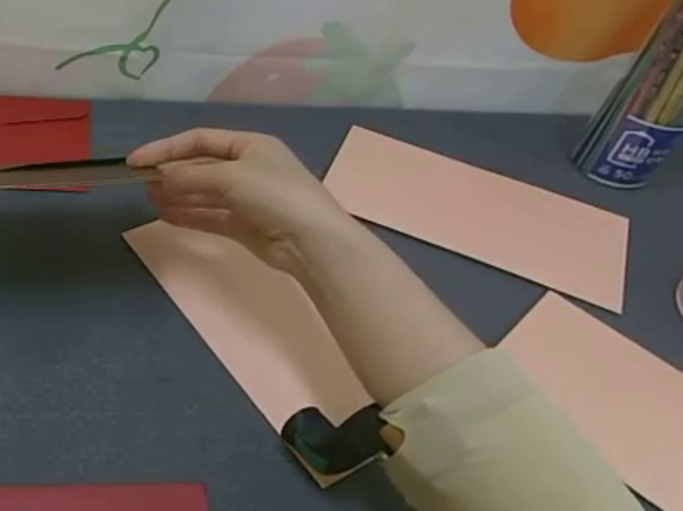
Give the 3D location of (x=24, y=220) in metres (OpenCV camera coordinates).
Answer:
(-0.212, -0.024, 0.516)

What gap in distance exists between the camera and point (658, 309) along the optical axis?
24.48 inches

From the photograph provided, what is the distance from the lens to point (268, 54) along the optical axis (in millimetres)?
630

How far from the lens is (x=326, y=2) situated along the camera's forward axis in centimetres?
59.9

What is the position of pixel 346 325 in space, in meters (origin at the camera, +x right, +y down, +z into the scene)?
(0.001, 0.038, 0.416)

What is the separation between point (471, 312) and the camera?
1.885 ft

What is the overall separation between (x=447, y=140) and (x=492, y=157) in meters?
0.038

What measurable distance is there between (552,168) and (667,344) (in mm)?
176

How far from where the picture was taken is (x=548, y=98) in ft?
2.410

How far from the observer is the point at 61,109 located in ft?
1.964

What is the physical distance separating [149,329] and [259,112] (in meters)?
0.250

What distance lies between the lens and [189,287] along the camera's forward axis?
0.519 metres

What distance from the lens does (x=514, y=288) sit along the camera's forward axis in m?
0.602

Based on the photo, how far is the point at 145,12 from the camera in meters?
0.560

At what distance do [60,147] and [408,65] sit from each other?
29.4 cm

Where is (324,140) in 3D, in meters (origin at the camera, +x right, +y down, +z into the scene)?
(-0.014, -0.105, 0.672)

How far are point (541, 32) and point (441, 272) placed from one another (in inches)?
9.26
